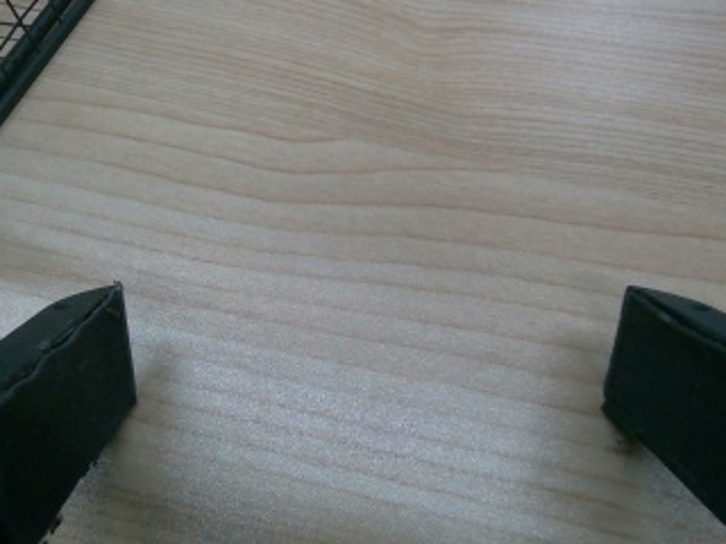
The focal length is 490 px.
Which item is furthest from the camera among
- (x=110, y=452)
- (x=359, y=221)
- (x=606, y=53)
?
(x=606, y=53)

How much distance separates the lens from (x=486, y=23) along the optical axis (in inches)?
5.81

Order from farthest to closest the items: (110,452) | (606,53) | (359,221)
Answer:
(606,53)
(359,221)
(110,452)

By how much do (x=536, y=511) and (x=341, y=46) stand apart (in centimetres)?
12.4

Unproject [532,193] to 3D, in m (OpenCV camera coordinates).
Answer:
(0.040, -0.019, 0.121)

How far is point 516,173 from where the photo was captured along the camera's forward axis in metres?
0.12

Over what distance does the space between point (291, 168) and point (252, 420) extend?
0.197 ft

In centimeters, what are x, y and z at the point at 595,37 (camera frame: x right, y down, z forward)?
(6.7, -6.8, 14.7)

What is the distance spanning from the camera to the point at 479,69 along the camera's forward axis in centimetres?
13.9

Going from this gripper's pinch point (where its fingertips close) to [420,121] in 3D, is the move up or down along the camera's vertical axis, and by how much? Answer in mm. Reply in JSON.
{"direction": "up", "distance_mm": 45}

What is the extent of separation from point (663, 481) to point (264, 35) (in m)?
0.14

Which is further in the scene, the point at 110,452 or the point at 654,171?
the point at 654,171

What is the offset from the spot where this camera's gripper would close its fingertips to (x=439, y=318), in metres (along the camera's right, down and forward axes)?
(0.015, 0.003, -0.008)

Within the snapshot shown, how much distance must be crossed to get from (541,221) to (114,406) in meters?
0.10

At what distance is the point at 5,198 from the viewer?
0.364 ft

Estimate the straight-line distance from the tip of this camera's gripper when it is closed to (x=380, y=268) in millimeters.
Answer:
9

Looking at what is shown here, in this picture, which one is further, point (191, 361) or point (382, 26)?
point (382, 26)

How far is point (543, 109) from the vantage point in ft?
0.44

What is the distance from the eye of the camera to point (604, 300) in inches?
4.29

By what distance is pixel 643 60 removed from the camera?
0.14m

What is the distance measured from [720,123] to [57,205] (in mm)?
168

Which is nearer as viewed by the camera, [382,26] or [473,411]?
[473,411]

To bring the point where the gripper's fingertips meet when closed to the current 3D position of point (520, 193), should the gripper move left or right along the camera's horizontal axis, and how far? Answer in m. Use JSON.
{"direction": "right", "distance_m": 0.037}

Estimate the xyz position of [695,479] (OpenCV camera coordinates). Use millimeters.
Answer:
(46, 29, 72)

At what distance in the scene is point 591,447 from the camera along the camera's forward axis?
0.312 feet

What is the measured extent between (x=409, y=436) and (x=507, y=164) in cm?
7.0

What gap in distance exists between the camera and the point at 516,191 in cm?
12.0
